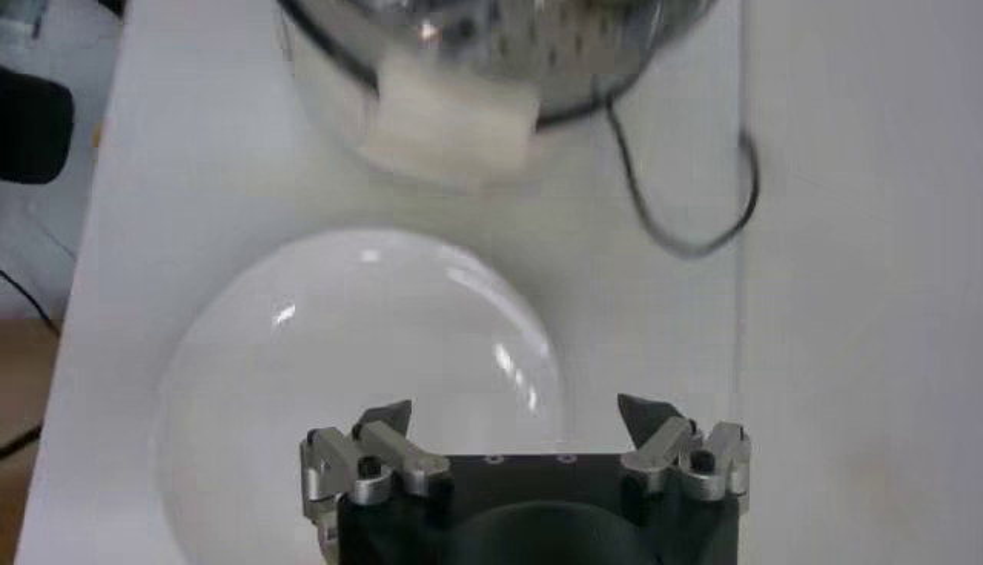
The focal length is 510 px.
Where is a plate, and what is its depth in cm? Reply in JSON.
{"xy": [370, 318], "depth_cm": 41.9}
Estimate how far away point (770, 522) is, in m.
0.50
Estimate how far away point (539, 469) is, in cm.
15.8
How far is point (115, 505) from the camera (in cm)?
36.1
